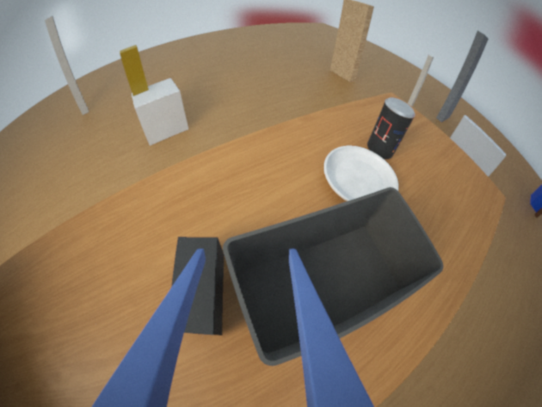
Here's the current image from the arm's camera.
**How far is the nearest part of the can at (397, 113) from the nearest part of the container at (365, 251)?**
About 0.18 m.

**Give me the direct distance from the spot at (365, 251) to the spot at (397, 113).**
About 0.25 m.

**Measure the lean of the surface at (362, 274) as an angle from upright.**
About 90 degrees.

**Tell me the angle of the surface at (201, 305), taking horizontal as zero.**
About 0 degrees.

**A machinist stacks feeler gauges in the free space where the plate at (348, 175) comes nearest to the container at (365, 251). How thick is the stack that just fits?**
About 0.03 m.

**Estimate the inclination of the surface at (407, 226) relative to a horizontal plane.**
About 90 degrees.

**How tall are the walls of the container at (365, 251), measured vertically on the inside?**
About 0.10 m.

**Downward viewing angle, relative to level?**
About 56 degrees.

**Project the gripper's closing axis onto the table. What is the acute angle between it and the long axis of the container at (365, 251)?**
About 19 degrees.

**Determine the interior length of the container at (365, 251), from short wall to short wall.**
About 0.22 m.

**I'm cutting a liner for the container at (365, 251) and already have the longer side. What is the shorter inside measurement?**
About 0.12 m.

